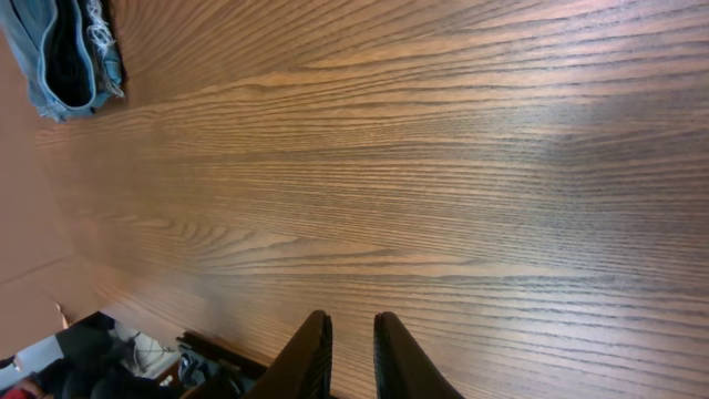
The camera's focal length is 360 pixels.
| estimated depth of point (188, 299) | 563 mm |
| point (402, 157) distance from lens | 282 mm |
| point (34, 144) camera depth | 748 mm |
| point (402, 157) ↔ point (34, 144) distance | 850 mm |
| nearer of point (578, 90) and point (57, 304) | point (578, 90) |
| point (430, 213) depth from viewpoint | 283 mm |
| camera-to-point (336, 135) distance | 311 mm |
